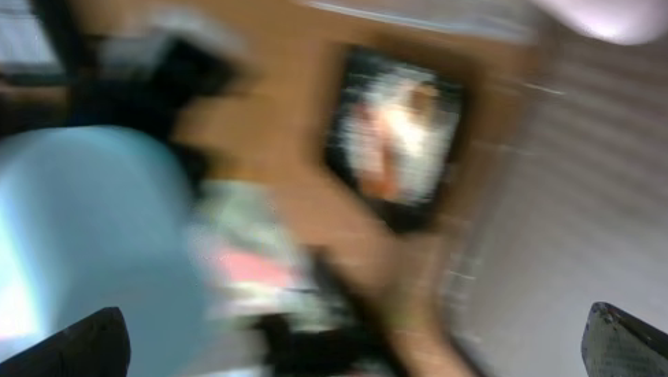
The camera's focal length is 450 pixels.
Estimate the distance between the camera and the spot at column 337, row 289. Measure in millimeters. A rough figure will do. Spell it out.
six hundred sixty-six millimetres

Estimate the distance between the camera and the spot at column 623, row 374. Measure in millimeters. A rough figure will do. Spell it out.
seventy-eight millimetres

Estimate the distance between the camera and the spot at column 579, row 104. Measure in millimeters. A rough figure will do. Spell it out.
three hundred forty-four millimetres

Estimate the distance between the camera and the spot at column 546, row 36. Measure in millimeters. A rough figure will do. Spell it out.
three hundred seventy-two millimetres

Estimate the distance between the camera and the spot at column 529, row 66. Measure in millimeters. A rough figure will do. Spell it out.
three hundred eighty-seven millimetres

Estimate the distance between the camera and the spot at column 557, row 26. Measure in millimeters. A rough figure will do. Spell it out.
three hundred sixty-three millimetres

